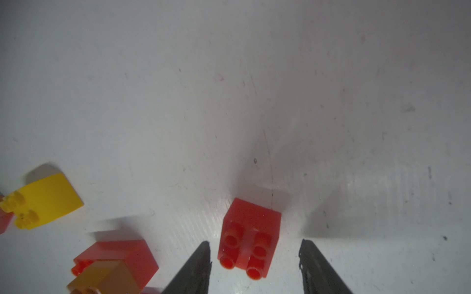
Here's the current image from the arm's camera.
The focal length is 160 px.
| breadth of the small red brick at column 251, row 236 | 1.2 in |
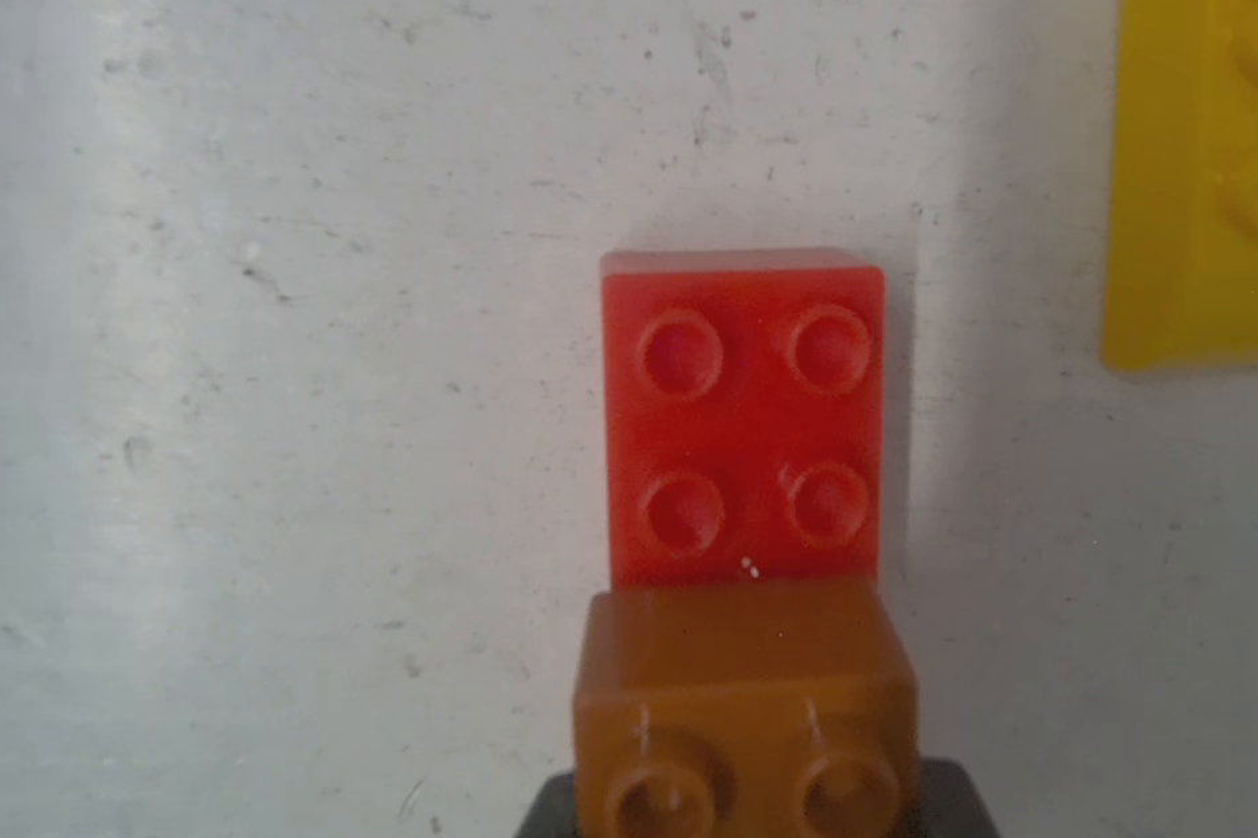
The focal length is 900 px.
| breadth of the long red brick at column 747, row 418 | 1.2 in |
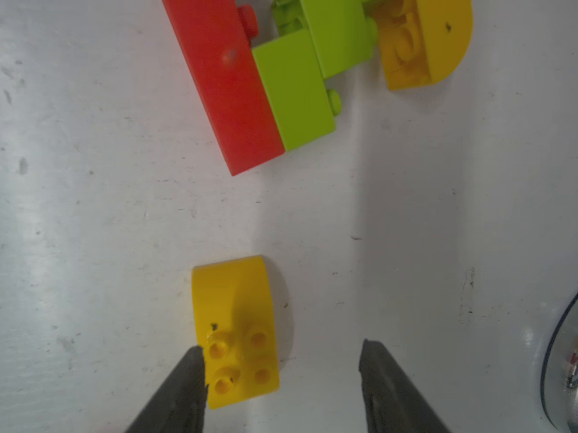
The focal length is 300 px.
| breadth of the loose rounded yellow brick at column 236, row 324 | 1.3 in |
